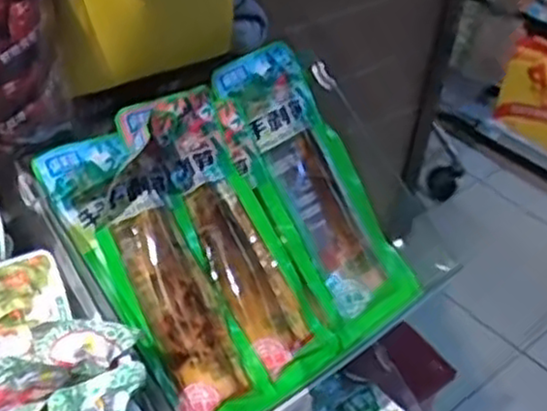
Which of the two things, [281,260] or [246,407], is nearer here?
[246,407]

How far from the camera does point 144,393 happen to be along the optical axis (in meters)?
0.50

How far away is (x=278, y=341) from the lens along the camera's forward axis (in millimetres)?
586

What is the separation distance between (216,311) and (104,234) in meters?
0.10

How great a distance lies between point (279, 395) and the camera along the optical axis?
0.58m

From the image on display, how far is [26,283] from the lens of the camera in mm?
533

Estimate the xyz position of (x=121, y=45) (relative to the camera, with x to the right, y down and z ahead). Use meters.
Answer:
(-0.116, -0.122, 0.570)

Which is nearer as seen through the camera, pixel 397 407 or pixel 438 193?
pixel 397 407

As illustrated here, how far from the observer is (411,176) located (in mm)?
1296

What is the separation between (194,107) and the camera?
2.030ft

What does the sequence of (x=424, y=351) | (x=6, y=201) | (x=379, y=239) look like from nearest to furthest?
1. (x=6, y=201)
2. (x=379, y=239)
3. (x=424, y=351)

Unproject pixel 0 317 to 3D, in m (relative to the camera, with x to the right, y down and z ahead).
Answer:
(-0.189, 0.078, 0.520)

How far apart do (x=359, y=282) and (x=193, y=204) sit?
0.17 metres

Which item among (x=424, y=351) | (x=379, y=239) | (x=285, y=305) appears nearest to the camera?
(x=285, y=305)

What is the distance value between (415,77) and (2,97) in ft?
2.68

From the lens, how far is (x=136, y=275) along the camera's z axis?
0.56 m

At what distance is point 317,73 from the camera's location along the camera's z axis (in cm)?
69.9

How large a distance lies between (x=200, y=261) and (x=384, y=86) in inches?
28.22

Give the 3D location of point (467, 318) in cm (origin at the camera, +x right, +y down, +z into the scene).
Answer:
(59.5, 34.7, 226.0)

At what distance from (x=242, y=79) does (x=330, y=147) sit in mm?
109

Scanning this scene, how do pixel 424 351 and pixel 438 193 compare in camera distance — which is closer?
pixel 424 351

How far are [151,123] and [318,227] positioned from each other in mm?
180

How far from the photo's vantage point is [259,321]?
0.59 metres
